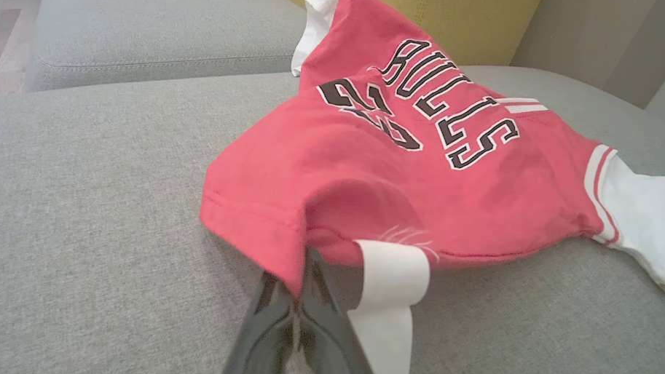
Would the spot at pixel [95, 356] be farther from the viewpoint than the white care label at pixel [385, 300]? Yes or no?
yes
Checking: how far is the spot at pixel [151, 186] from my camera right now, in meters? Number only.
0.216
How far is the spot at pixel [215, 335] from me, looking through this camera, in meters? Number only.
0.151
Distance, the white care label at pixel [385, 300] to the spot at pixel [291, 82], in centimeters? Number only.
32.7
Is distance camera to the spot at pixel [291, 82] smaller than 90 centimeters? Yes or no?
yes
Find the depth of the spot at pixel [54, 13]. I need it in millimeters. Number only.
579
